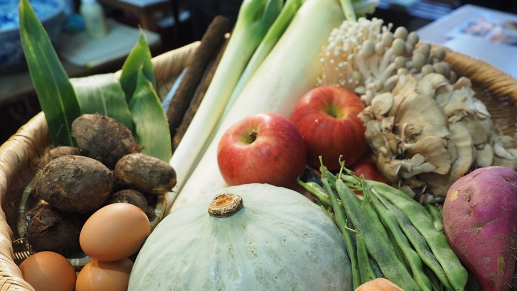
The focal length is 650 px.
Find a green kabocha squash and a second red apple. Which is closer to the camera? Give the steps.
Green kabocha squash: pixel (235, 280), depth ≈ 50.1 cm
Second red apple: pixel (262, 151), depth ≈ 61.8 cm
Compare the depths: 50.1 < 61.8
Answer: green kabocha squash
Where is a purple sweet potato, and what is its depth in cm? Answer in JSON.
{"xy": [488, 230], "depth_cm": 54.3}
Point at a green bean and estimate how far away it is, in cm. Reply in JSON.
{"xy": [414, 266], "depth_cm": 55.0}
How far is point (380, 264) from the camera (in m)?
0.556
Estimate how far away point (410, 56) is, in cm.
71.3
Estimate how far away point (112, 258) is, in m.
0.562
